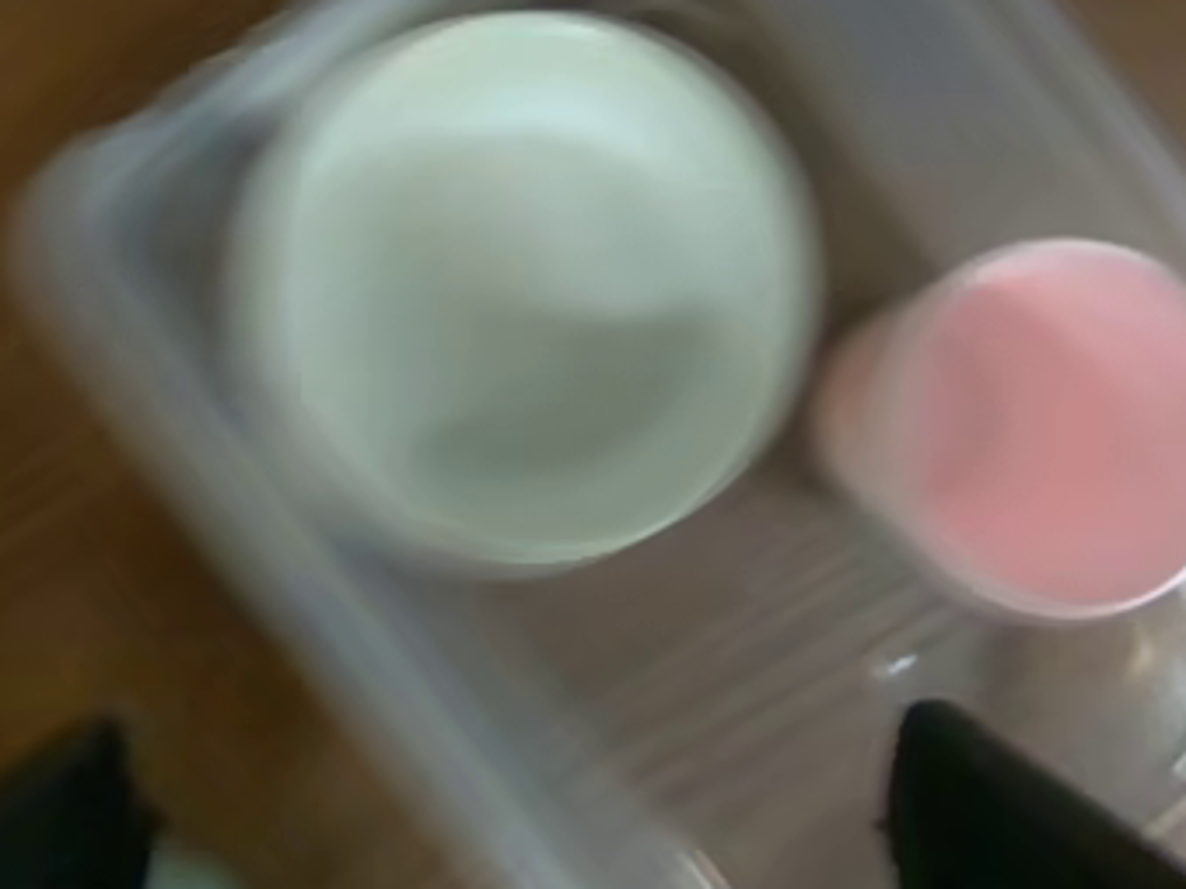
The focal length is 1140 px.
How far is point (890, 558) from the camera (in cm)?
31.9
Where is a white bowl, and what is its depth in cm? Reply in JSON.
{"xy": [530, 285], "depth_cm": 26.3}
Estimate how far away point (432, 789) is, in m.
0.320
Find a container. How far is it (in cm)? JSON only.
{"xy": [631, 712], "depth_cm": 32.0}
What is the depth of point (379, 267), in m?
0.253
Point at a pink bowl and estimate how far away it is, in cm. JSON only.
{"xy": [1033, 414], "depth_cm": 22.4}
